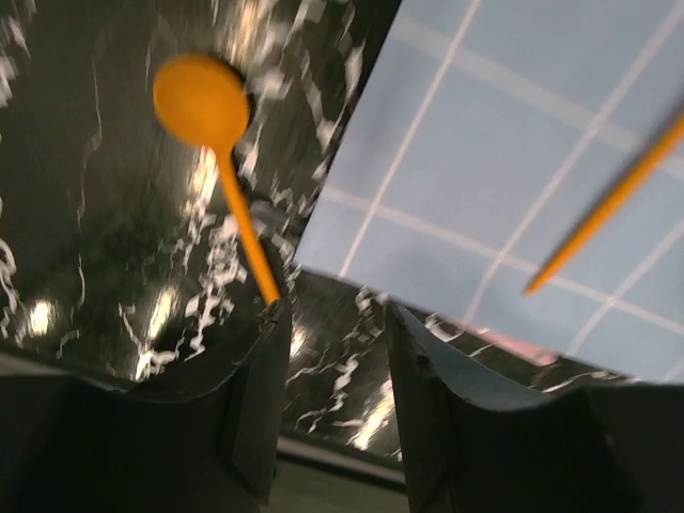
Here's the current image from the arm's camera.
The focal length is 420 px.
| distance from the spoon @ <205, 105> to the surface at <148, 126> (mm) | 39 |
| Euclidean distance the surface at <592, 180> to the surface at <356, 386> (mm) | 199 |
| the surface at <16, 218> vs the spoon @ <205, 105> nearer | spoon @ <205, 105> |
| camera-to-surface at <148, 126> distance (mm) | 206 |
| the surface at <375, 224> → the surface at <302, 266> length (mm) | 51 |
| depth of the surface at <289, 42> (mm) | 186 |
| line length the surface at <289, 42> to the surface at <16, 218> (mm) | 183 |
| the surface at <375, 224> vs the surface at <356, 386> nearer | surface at <375, 224> |
